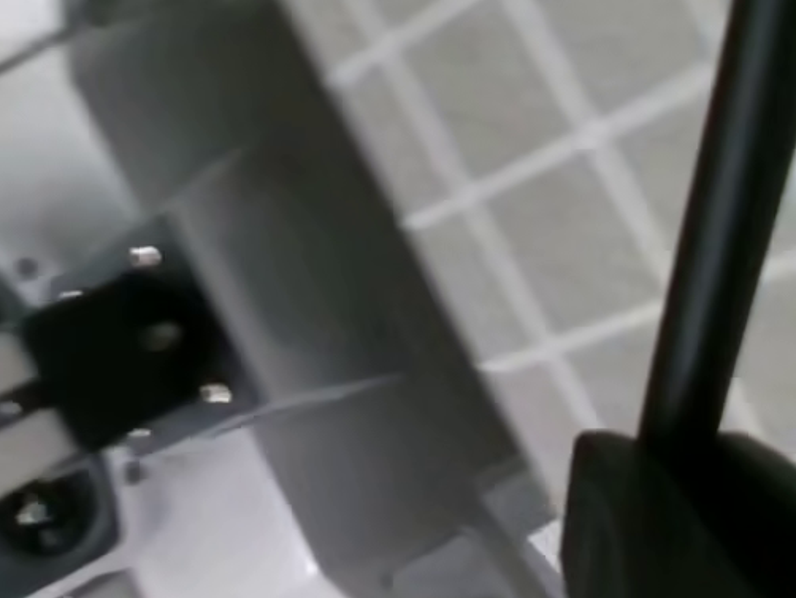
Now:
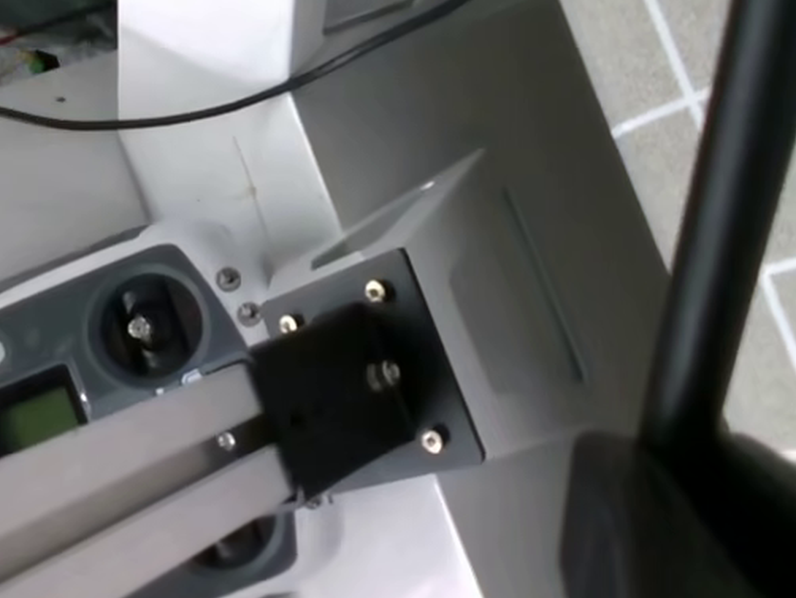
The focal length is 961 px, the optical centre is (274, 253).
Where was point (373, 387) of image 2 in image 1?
[152, 347]
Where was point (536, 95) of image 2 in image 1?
[320, 75]
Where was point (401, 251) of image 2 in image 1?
[170, 215]
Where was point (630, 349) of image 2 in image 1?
[426, 304]
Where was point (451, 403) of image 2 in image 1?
[228, 353]
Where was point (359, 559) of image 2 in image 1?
[188, 531]
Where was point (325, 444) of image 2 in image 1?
[106, 403]
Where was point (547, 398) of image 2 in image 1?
[341, 351]
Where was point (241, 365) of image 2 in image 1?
[9, 331]
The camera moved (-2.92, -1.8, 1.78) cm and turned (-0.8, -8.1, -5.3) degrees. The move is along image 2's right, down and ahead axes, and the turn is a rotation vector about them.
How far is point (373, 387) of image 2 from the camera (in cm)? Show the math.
In image 1: (152, 347)
Lens distortion: small
Corrected for the turn = (152, 347) rotated by (0.8, 8.1, 5.3) degrees = (281, 327)
Disparity in x = 281 − 373 = -92 px
Pixels from centre = 281 − 274 = 7 px
Depth = (focal length × move right − pixels from centre × move ahead) ÷ disparity = (961 × (-2.92) − 7 × 1.78) ÷ (-92) = (-2806.12 − 12.46) ÷ (-92) = -2818.58 ÷ (-92) = 30.6 cm
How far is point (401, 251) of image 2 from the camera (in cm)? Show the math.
In image 1: (170, 215)
Lens distortion: small
Corrected for the turn = (170, 215) rotated by (0.8, 8.1, 5.3) degrees = (311, 199)
Disparity in x = 311 − 401 = -90 px
Pixels from centre = 311 − 274 = 37 px
Depth = (focal length × move right − pixels from centre × move ahead) ÷ disparity = (961 × (-2.92) − 37 × 1.78) ÷ (-90) = (-2806.12 − 65.86) ÷ (-90) = -2871.98 ÷ (-90) = 31.9 cm
